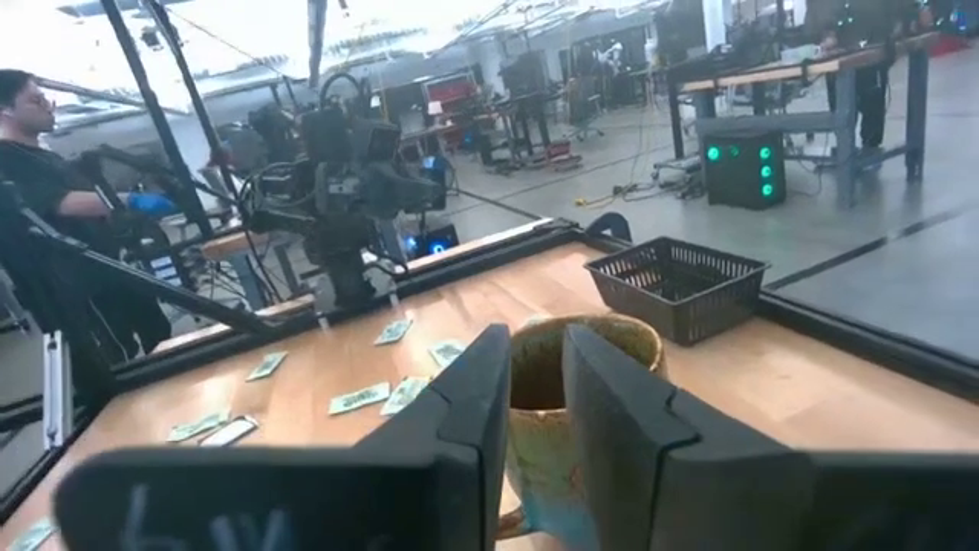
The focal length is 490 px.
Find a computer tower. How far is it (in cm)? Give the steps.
Pixel: (742, 153)
Opposite edges: (744, 132), (744, 207)
Apparent span = 207 - 132 = 75 px
Actual span ≈ 51.8 cm
Depth = focal length × actual span / apparent span = 490 × 51.8 / 75 = 338.4 cm
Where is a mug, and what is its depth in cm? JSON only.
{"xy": [542, 458], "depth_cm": 23.7}
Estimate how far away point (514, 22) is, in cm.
460.1
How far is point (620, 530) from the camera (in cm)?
7.8
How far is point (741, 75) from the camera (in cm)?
326.2
